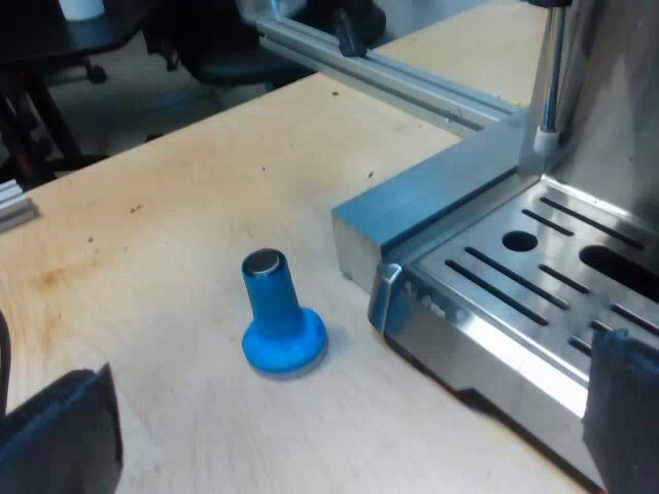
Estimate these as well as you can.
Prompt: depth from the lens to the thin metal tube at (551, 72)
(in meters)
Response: 0.343 m

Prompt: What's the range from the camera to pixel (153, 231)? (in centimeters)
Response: 49.4 cm

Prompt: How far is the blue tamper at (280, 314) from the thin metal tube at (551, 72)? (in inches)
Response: 7.8 in

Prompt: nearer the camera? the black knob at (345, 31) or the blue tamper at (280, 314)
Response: the blue tamper

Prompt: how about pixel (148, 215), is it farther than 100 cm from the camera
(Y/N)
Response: N

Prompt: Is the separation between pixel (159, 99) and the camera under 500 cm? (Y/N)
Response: Y

